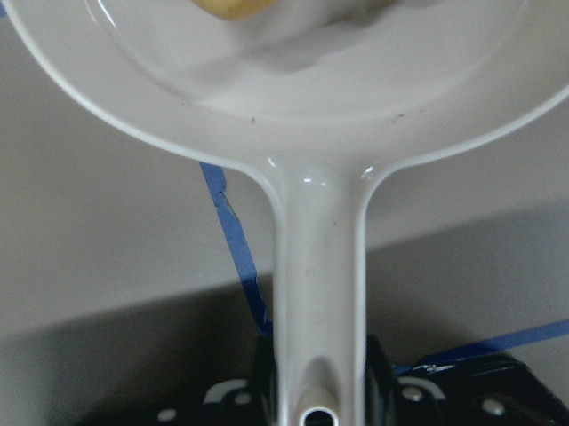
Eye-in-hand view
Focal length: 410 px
deeper of the surface at [136, 124] and the surface at [354, 54]: the surface at [354, 54]
the surface at [354, 54] to the surface at [458, 216] dist: 9.8 centimetres
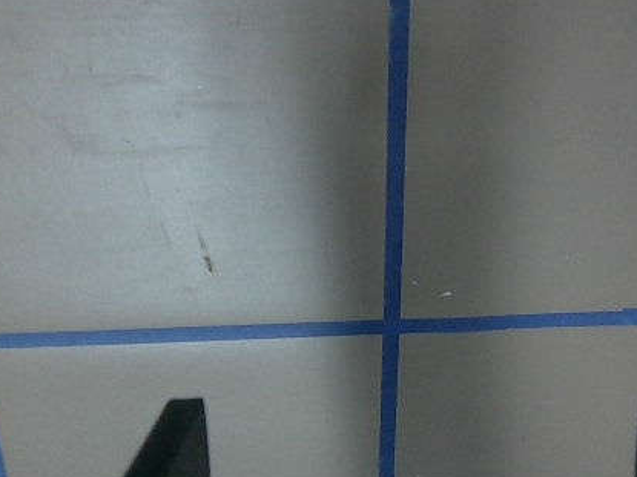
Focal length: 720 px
deeper of the surface at [22, 419] and the surface at [407, 160]: the surface at [22, 419]
the surface at [435, 114] to the surface at [565, 258] dist: 11.6 centimetres
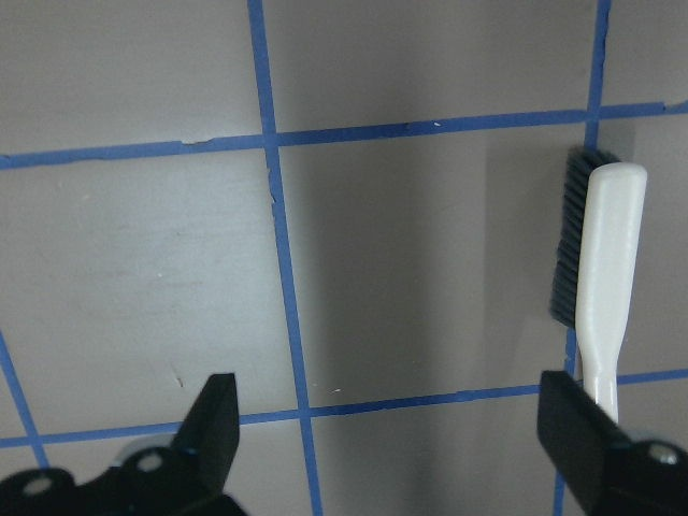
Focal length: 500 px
deeper of the surface at [589, 501] and the surface at [321, 171]: the surface at [321, 171]
the surface at [526, 400] to the surface at [221, 141] dist: 35.3 centimetres
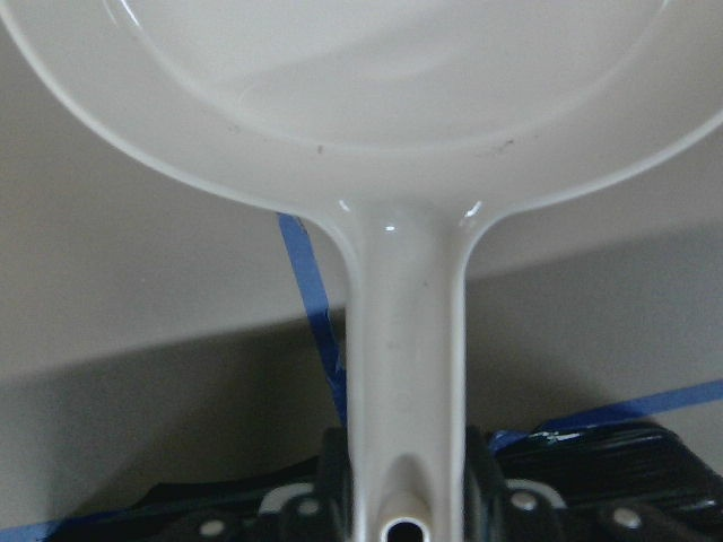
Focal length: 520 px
deeper of the surface at [98, 355] and the surface at [496, 167]: the surface at [98, 355]
the surface at [98, 355] to the surface at [147, 505] dist: 7.4 centimetres
